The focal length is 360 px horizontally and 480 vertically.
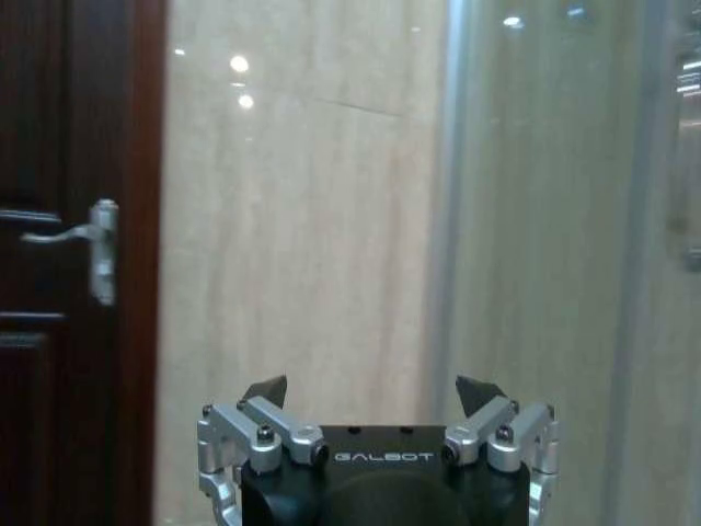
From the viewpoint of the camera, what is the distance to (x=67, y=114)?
2.074 feet

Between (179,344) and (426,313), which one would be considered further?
(426,313)

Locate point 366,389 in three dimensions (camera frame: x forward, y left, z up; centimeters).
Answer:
(70.1, -2.0, -17.5)

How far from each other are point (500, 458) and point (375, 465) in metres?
0.048

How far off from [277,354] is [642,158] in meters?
0.560

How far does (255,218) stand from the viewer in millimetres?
633

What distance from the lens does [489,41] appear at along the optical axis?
2.099ft

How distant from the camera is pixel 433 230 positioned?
706 mm

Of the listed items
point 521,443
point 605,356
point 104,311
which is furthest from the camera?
point 104,311

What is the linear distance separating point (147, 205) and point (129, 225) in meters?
0.040

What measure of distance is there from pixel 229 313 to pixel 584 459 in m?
0.543

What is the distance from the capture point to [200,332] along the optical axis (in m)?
0.621

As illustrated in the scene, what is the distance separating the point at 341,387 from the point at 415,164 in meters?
0.354

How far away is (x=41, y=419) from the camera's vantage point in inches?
25.80

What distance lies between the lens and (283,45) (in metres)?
0.628

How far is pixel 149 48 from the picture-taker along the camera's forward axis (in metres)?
0.567

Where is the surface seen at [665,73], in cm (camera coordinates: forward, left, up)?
(34.5, -29.8, 14.2)

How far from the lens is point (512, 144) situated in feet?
2.030

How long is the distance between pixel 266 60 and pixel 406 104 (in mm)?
265

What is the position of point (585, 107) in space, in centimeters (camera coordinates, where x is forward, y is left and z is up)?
(44.9, -28.9, 15.3)

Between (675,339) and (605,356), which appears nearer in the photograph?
(675,339)

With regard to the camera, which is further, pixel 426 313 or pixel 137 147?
pixel 426 313

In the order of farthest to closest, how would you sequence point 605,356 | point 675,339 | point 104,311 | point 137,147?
point 104,311 → point 137,147 → point 605,356 → point 675,339
